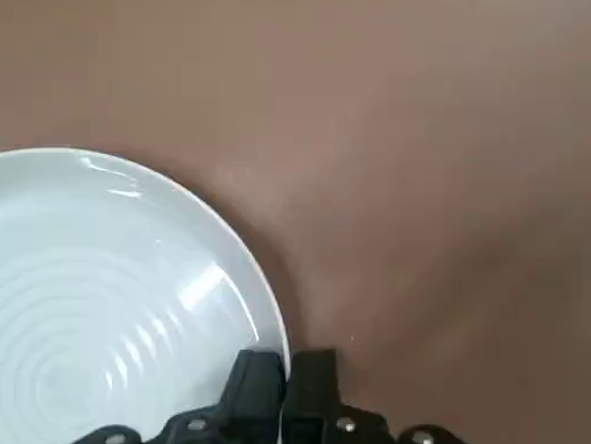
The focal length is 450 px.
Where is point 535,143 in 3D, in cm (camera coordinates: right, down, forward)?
(8.9, -2.9, 16.3)

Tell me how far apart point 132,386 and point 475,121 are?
164mm

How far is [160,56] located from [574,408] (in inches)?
8.17

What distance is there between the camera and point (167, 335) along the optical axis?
171mm

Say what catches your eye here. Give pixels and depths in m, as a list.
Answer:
- white plate (78, 322): 0.175 m

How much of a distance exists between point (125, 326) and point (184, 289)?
1.09 inches

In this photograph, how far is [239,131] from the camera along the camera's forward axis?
17.9 centimetres

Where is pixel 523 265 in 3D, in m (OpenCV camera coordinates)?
(0.084, 0.016, 0.161)

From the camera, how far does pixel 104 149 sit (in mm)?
182

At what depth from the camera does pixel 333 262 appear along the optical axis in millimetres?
172

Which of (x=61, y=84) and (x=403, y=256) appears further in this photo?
(x=61, y=84)

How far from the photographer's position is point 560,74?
16.3 cm

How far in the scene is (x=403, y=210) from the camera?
6.63 inches

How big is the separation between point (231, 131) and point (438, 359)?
118 millimetres

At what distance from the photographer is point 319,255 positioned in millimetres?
172

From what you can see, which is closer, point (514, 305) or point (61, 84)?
point (514, 305)

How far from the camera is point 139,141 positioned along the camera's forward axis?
183 millimetres
